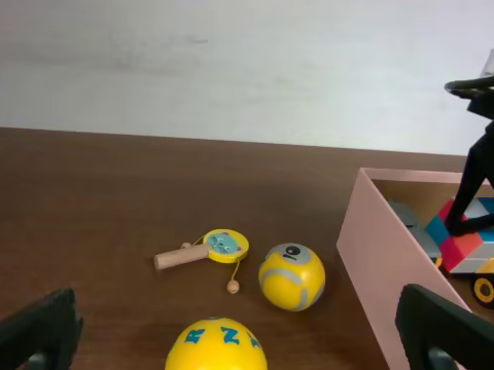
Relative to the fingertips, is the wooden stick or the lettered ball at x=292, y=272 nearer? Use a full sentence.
Of the lettered ball at x=292, y=272 and the wooden stick, the fingertips are closer to the lettered ball.
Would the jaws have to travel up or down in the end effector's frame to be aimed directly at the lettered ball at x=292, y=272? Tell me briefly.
Shift down.
